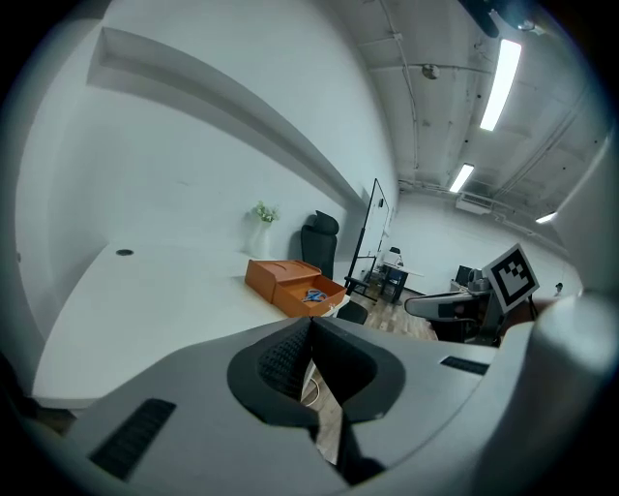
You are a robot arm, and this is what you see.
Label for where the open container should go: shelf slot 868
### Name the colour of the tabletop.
The tabletop is white.

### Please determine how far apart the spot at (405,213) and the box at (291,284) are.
around 17.9 feet

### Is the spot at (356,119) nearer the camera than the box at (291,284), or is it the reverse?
the box at (291,284)

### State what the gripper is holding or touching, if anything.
Nothing

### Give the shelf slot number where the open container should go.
Shelf slot 868

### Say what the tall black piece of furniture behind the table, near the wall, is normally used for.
It is a chair, normally used for sitting on.

